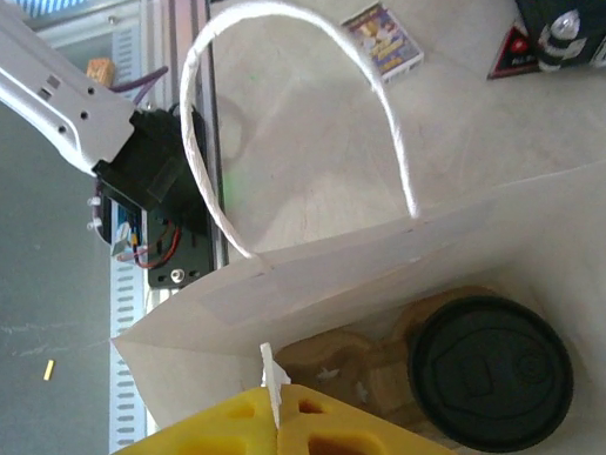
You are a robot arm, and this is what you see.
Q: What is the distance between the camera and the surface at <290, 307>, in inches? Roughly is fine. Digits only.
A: 9
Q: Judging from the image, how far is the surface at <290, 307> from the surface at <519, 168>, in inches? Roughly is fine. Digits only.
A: 12
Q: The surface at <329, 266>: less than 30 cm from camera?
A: Yes.
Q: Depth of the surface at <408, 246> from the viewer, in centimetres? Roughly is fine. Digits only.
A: 21
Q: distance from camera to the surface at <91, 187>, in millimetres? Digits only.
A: 525
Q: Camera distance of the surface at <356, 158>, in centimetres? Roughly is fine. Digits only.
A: 48
